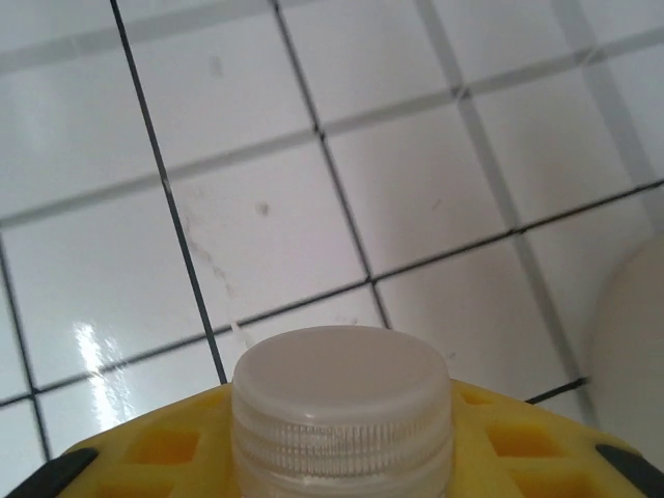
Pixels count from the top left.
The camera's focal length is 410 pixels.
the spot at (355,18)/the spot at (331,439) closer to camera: The spot at (331,439)
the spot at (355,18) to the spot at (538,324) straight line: 23.3 centimetres
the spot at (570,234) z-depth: 26.3 centimetres
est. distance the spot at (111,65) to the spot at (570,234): 31.2 centimetres
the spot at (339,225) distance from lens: 25.2 centimetres
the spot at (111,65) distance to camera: 25.7 centimetres
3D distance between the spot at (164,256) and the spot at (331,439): 20.3 centimetres
